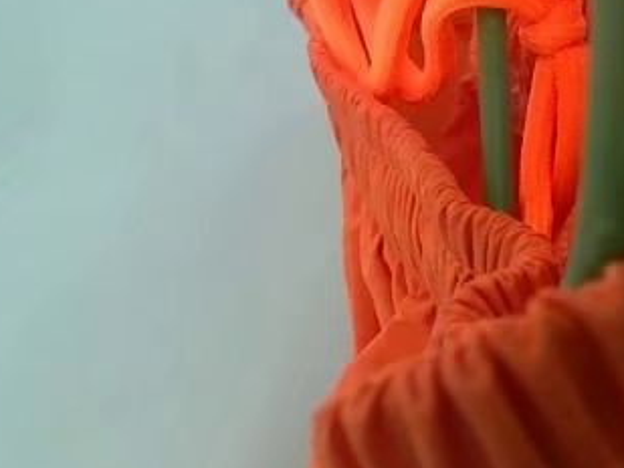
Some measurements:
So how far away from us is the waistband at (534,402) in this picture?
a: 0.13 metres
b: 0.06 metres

b

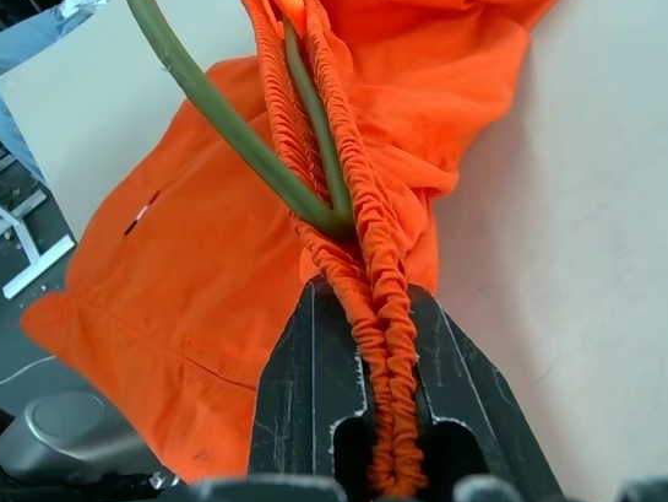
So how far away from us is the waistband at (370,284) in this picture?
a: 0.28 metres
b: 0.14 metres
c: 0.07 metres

c

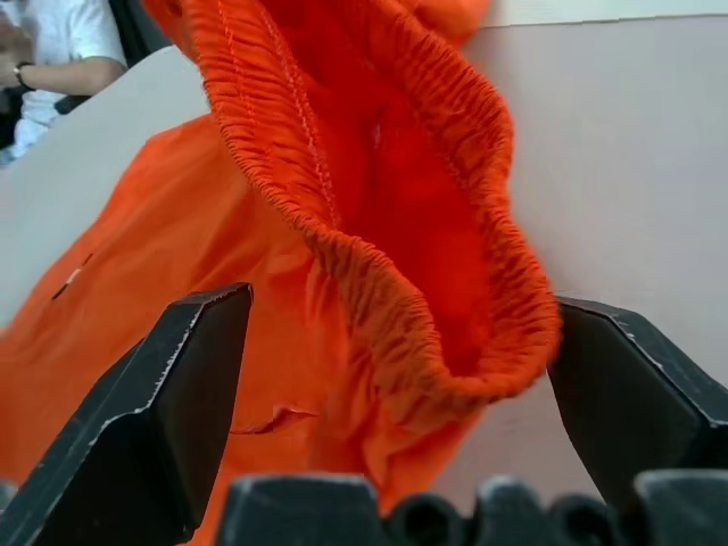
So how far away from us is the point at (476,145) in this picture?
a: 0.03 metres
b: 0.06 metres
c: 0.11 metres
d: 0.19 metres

c

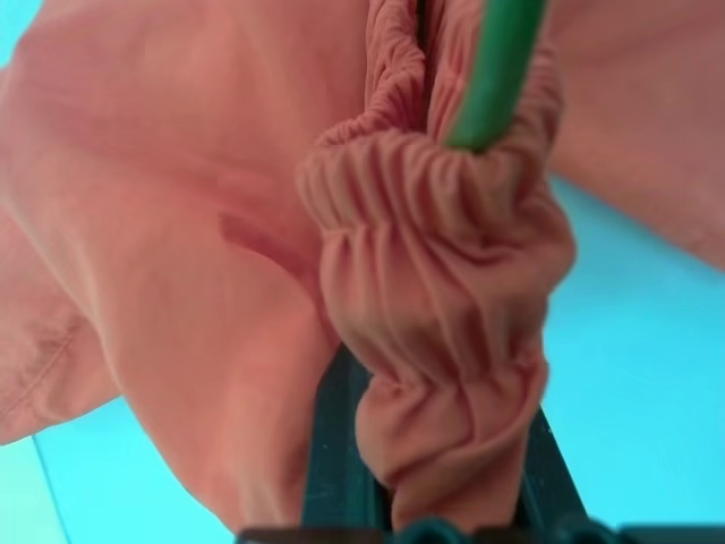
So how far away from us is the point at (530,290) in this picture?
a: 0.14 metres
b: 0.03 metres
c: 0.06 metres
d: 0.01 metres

c

